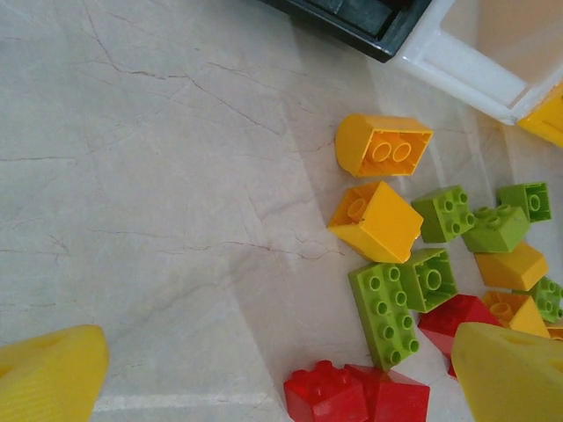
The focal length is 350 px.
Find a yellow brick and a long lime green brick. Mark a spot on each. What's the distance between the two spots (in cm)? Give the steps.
Yellow brick: at (516, 270), depth ≈ 24.4 cm
Long lime green brick: at (388, 323), depth ≈ 21.3 cm
Offset in the image plane ≈ 10.6 cm
Depth offset = 24.4 - 21.3 = 3.1 cm
Distance = sqrt(offset in the image plane^2 + depth offset^2) = sqrt(10.6^2 + 3.1^2) = 11.0 cm
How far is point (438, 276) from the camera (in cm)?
21.9
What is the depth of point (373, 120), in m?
0.197
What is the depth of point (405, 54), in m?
0.204
